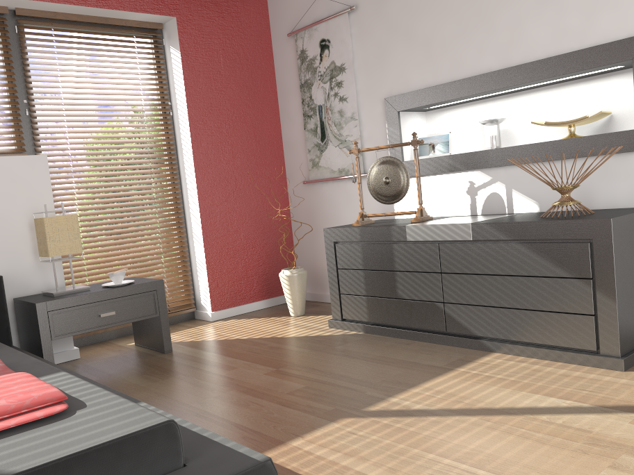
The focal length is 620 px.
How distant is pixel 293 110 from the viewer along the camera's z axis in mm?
4622

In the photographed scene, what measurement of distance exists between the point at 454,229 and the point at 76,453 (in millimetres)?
2071

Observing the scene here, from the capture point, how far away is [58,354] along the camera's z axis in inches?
139

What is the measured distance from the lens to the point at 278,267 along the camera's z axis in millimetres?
4727

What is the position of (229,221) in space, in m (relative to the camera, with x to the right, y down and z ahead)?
(-0.63, -0.11, 4.44)

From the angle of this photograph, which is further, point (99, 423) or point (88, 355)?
point (88, 355)

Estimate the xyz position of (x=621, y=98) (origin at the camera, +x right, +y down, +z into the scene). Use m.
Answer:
(1.52, -0.69, 3.10)

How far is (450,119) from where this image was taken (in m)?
3.88

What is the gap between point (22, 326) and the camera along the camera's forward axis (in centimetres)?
329

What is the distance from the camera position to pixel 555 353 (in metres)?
2.63

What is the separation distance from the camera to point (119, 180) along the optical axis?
13.7 feet

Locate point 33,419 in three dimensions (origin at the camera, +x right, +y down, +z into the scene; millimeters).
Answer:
(-724, 465, 1566)

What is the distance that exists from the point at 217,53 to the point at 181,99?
1.46 ft

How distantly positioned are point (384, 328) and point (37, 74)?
102 inches

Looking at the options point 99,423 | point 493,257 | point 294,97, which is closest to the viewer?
point 99,423

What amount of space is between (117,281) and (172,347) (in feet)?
1.60

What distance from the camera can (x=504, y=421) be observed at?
2062 mm

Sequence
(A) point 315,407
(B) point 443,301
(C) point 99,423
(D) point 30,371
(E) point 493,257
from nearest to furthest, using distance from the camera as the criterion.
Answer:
(C) point 99,423 → (D) point 30,371 → (A) point 315,407 → (E) point 493,257 → (B) point 443,301

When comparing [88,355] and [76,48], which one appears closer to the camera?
[88,355]

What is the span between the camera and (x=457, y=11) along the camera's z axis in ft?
11.3

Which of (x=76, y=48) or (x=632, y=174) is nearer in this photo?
(x=632, y=174)

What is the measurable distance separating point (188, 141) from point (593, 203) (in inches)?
103

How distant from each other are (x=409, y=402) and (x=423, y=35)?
226cm
